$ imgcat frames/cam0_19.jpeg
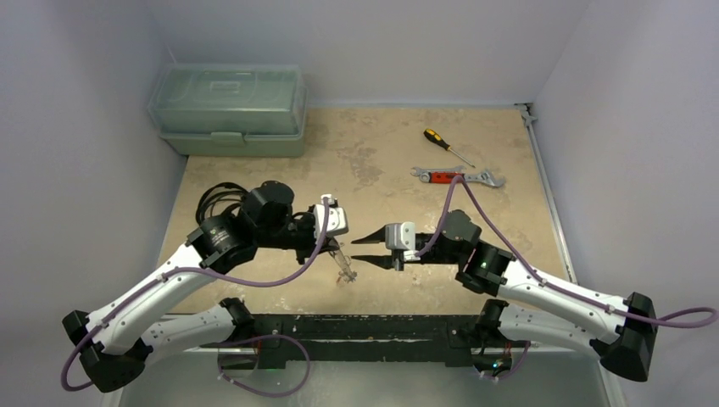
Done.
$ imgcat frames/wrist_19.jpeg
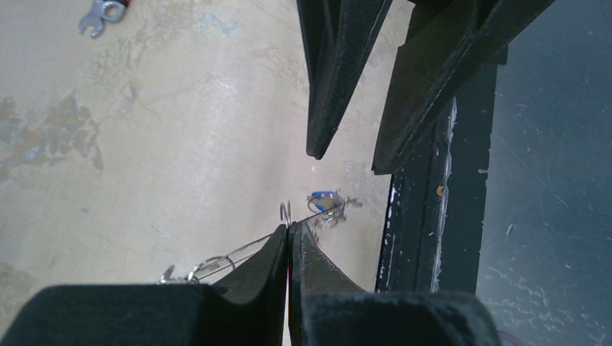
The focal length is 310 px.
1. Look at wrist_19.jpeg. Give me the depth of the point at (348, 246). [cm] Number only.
36.9
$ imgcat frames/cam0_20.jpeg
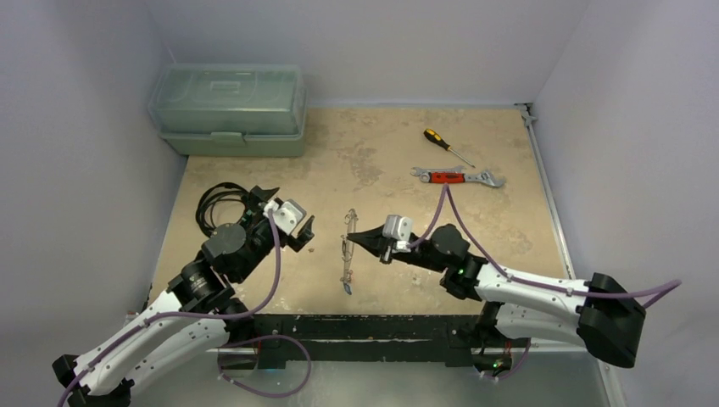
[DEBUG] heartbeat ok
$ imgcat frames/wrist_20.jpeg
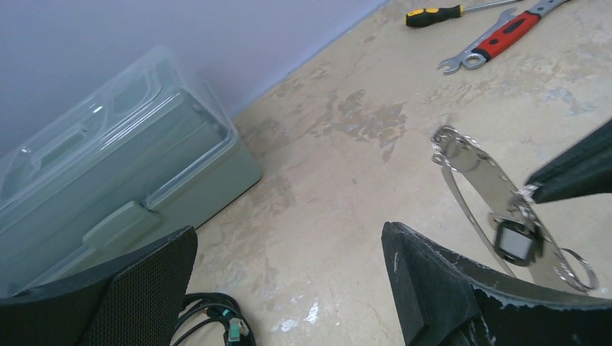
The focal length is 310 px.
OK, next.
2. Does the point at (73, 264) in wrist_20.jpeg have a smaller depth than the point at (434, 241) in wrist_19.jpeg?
No.
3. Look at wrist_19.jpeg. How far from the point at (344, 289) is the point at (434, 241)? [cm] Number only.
32.0
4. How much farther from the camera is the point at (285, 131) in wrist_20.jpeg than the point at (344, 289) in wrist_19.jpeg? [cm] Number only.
50.6
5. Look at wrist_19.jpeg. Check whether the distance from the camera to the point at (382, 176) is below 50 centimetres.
Yes.
